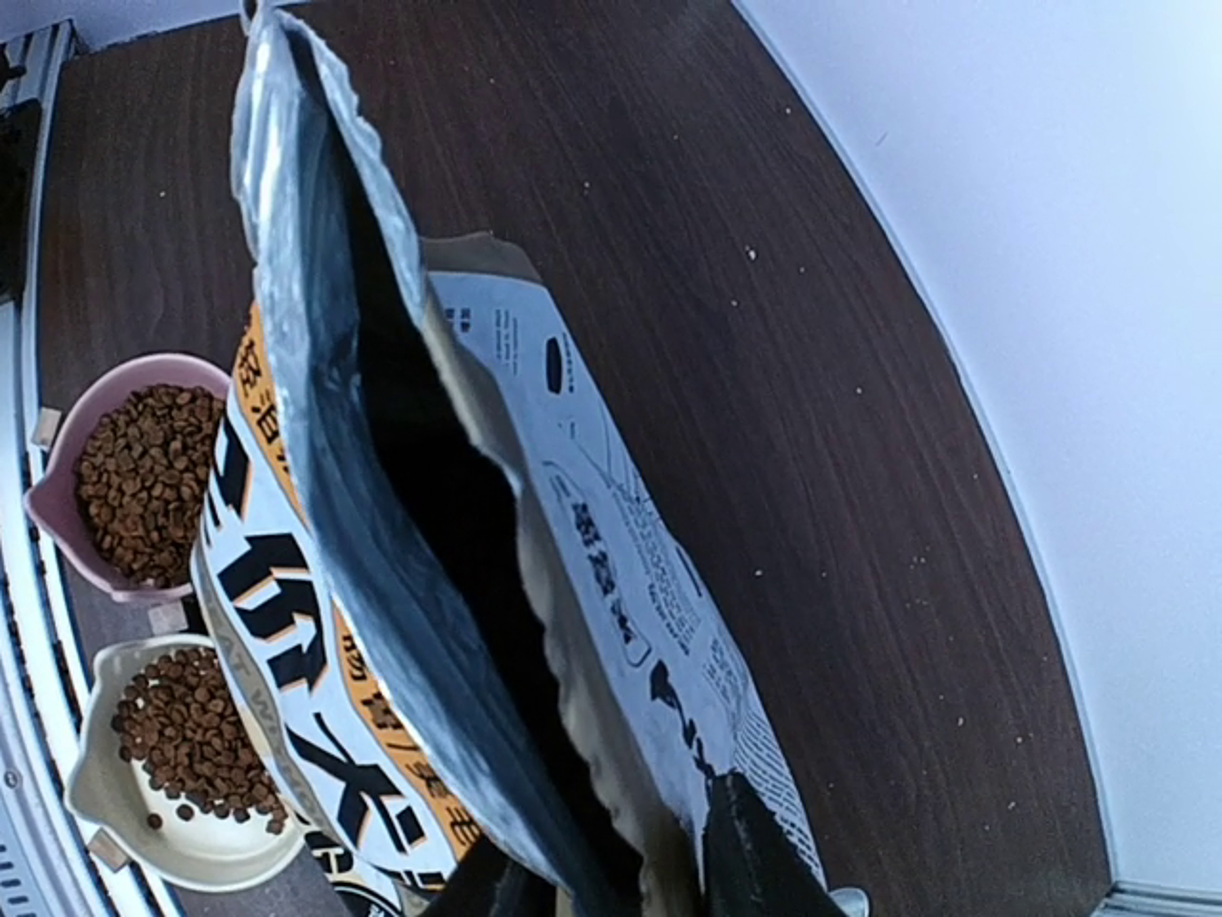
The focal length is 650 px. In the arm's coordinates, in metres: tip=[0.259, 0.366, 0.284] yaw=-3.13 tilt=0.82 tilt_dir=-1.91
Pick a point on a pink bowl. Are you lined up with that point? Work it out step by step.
Pink bowl: pixel (180, 371)
Going straight down, the gripper lands at: (630, 801)
Error right in the image ≈ -0.169 m
Error up in the image ≈ 0.162 m
Image right, in the arm's axes = (cos(yaw), sin(yaw)) = (cos(-3.13), sin(-3.13)) = (-1.000, -0.012)
Image up, in the arm's axes = (-sin(yaw), cos(yaw)) = (0.012, -1.000)
Move = error right * image right + error up * image up = -0.169 * (-1.000, -0.012) + 0.162 * (0.012, -1.000) = (0.171, -0.160) m
Goal = tip + move = (0.259, 0.366) + (0.171, -0.160) = (0.430, 0.206) m
Distance to move = sqrt(0.171^2 + (-0.160)^2) = 0.234 m
Lined up (within 0.02 m)? 0.234 >= 0.02, so no
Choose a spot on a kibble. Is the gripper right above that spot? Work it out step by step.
Kibble: pixel (146, 459)
Going straight down, the gripper lands at: (630, 801)
Error right in the image ≈ -0.176 m
Error up in the image ≈ 0.111 m
Image right, in the arm's axes = (cos(yaw), sin(yaw)) = (cos(-3.13), sin(-3.13)) = (-1.000, -0.012)
Image up, in the arm's axes = (-sin(yaw), cos(yaw)) = (0.012, -1.000)
Move = error right * image right + error up * image up = -0.176 * (-1.000, -0.012) + 0.111 * (0.012, -1.000) = (0.177, -0.109) m
Goal = tip + move = (0.259, 0.366) + (0.177, -0.109) = (0.436, 0.257) m
Distance to move = sqrt(0.177^2 + (-0.109)^2) = 0.208 m
Lined up (within 0.02 m)? 0.208 >= 0.02, so no
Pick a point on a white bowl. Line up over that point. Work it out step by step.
White bowl: pixel (205, 854)
Going straight down, the gripper lands at: (630, 801)
Error right in the image ≈ -0.140 m
Error up in the image ≈ -0.085 m
Image right, in the arm's axes = (cos(yaw), sin(yaw)) = (cos(-3.13), sin(-3.13)) = (-1.000, -0.012)
Image up, in the arm's axes = (-sin(yaw), cos(yaw)) = (0.012, -1.000)
Move = error right * image right + error up * image up = -0.140 * (-1.000, -0.012) + (-0.085) * (0.012, -1.000) = (0.139, 0.087) m
Goal = tip + move = (0.259, 0.366) + (0.139, 0.087) = (0.398, 0.453) m
Distance to move = sqrt(0.139^2 + 0.087^2) = 0.164 m
Already lined up (within 0.02 m)? 0.164 >= 0.02, so no
